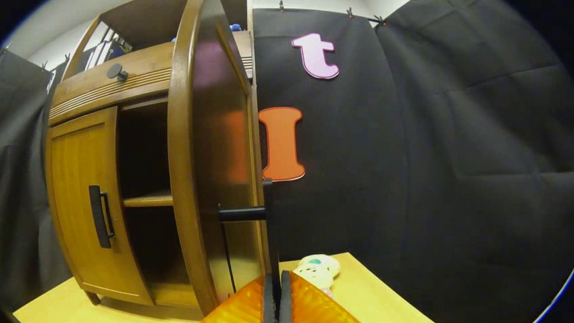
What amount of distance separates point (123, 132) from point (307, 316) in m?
0.524

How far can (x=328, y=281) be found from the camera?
53.6cm

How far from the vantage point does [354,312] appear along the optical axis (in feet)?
1.347

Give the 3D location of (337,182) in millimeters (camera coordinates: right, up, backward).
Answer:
(219, -97, -899)

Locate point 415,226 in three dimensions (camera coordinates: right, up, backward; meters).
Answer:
(0.581, -0.307, -0.799)

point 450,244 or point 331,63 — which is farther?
point 331,63

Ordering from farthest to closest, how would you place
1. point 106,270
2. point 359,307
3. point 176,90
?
point 359,307 → point 106,270 → point 176,90

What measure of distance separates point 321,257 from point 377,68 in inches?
40.07

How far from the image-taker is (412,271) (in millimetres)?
743

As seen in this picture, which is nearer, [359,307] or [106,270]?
[106,270]

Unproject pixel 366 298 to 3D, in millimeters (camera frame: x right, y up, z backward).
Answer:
(239, -434, -470)

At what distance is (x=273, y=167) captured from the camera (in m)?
0.870

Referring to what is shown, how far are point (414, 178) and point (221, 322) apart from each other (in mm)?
980

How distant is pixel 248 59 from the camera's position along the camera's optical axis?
384mm

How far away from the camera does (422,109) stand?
0.804m

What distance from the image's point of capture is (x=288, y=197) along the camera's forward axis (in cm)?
88.2

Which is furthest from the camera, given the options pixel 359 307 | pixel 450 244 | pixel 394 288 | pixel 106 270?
pixel 394 288

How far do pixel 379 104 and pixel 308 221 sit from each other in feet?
2.279

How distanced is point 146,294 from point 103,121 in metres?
0.468

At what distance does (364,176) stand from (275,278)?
0.856m

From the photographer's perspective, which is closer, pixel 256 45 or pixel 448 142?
pixel 448 142

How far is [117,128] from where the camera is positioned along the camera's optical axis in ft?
1.139

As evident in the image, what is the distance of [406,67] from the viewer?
0.859 metres
